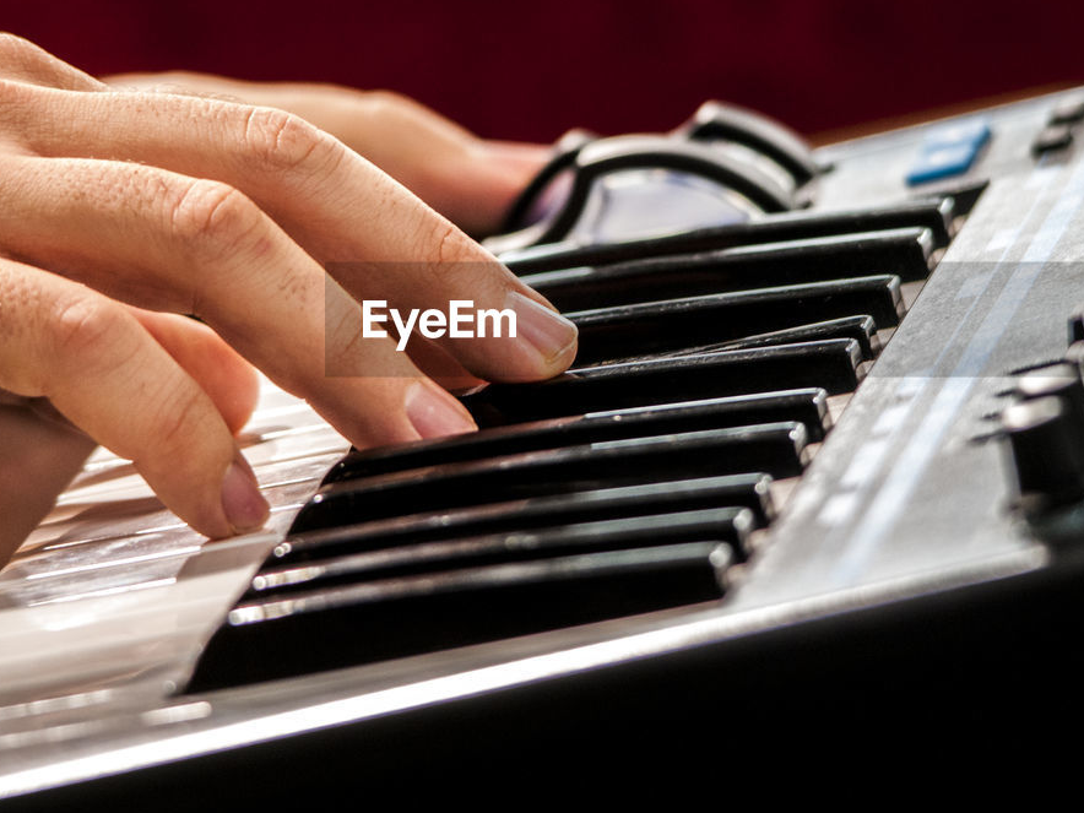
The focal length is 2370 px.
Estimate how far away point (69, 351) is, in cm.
40.8
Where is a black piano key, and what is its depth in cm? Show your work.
Location: (453, 610)
Opposite edges: (202, 652), (730, 563)
Apparent size = sqrt((730 - 202)^2 + (652 - 563)^2) = 535 px
Physical size ≈ 7.8 cm
Depth = focal length * physical size / apparent size = 2370 * 7.8 / 535 = 34.6 cm
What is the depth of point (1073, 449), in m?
0.317
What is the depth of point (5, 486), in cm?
51.2
